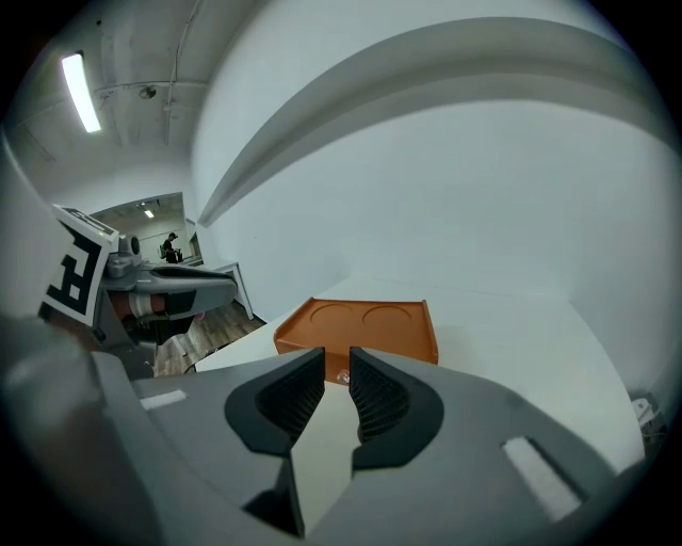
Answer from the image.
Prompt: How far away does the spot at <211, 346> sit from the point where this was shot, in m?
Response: Maybe 1.322 m.

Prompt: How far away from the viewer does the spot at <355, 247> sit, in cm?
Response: The depth is 65.1 cm.

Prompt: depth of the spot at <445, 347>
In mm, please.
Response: Approximately 265 mm.

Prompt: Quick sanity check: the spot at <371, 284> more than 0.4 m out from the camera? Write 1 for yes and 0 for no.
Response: 1

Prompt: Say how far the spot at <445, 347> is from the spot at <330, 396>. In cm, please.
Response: Best guess: 23.1 cm.

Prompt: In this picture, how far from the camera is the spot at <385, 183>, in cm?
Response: The spot at <385, 183> sits about 49.4 cm away.

